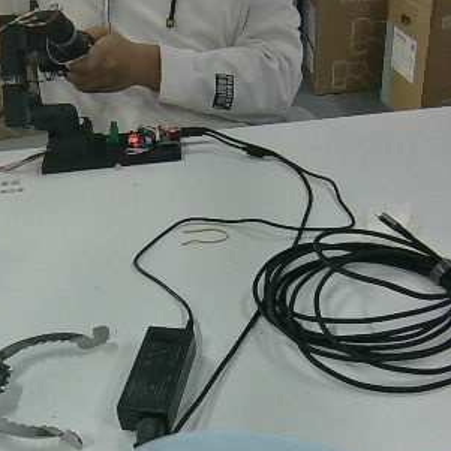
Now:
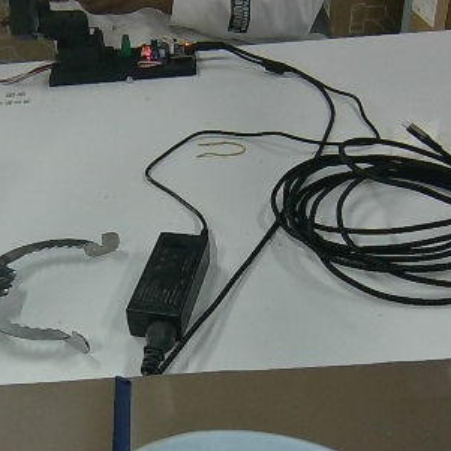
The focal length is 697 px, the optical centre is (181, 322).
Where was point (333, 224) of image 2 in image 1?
[311, 312]
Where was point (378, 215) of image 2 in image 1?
[354, 302]
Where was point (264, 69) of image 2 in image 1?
[245, 153]
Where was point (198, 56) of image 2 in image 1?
[183, 141]
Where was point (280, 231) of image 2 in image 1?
[262, 320]
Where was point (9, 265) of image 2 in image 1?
[5, 362]
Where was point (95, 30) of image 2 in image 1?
[84, 120]
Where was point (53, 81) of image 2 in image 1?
[45, 169]
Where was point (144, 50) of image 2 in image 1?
[131, 137]
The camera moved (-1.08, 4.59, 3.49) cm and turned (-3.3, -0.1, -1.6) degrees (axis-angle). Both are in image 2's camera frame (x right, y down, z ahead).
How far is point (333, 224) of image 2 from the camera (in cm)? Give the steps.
Match in image 1: (311, 312)
Lens distortion: small
Corrected for the turn = (311, 312) rotated by (3.3, 0.1, 1.6) degrees = (313, 275)
Disparity in y = 275 - 224 = 51 px
Pixels from centre = 275 - 322 = -47 px
Depth = (focal length * move down - pixels from centre * move ahead) / disparity = (697 * 4.59 - (-47) * 3.49) / 51 = (3199.23 - (-164.03)) / 51 = 3363.26 / 51 = 65.9 cm
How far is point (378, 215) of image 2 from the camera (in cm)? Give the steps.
Match in image 1: (354, 302)
Lens distortion: small
Corrected for the turn = (354, 302) rotated by (3.3, 0.1, 1.6) degrees = (357, 267)
Disparity in y = 267 - 215 = 52 px
Pixels from centre = 267 - 322 = -55 px
Depth = (focal length * move down - pixels from centre * move ahead) / disparity = (697 * 4.59 - (-55) * 3.49) / 52 = (3199.23 - (-191.95)) / 52 = 3391.18 / 52 = 65.2 cm
